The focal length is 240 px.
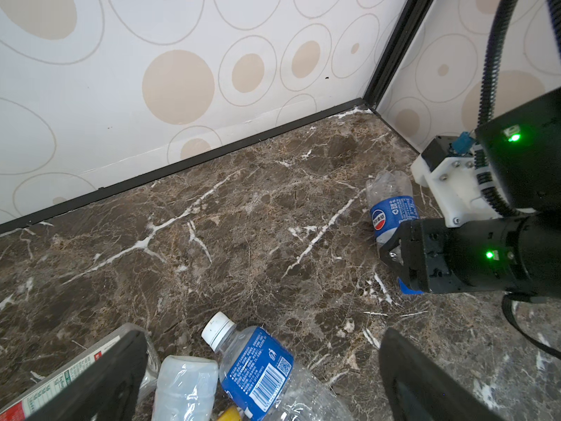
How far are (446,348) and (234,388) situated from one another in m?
0.26

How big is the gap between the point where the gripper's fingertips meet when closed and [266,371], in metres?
0.15

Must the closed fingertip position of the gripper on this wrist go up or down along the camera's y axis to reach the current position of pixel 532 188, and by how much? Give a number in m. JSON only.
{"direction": "up", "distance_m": 0.063}

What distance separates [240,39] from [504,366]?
0.52m

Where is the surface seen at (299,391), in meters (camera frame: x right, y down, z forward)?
(0.017, 0.160, 0.225)

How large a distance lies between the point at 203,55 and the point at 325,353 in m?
0.39

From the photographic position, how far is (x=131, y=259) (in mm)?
299

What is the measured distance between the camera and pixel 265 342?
23.0cm

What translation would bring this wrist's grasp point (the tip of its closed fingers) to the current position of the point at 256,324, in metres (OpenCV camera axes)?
(-0.022, 0.080, 0.191)

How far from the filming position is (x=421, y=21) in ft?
1.48

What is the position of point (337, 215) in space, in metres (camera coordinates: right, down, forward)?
(0.088, 0.008, 0.379)

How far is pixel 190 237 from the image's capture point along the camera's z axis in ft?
1.07

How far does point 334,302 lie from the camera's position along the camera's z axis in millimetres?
312

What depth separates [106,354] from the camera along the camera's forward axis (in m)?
0.07

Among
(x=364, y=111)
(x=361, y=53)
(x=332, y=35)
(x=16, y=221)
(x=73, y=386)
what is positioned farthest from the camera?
(x=364, y=111)

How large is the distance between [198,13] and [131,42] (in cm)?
8.7

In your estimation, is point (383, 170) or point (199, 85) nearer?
point (199, 85)

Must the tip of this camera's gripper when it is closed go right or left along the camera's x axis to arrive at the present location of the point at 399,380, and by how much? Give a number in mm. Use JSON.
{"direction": "right", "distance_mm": 49}

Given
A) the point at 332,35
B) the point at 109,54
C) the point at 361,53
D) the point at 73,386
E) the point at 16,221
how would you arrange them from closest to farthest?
the point at 73,386, the point at 109,54, the point at 16,221, the point at 332,35, the point at 361,53

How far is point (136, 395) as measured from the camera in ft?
0.27

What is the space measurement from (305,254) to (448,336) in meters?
0.20

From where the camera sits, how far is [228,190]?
1.229 feet

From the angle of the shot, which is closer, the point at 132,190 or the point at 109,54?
the point at 109,54

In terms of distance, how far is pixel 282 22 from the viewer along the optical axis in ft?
1.14

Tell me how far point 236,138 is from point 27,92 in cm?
28.9

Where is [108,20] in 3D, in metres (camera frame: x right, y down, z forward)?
(-0.185, -0.192, 0.238)

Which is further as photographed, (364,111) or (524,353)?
(364,111)
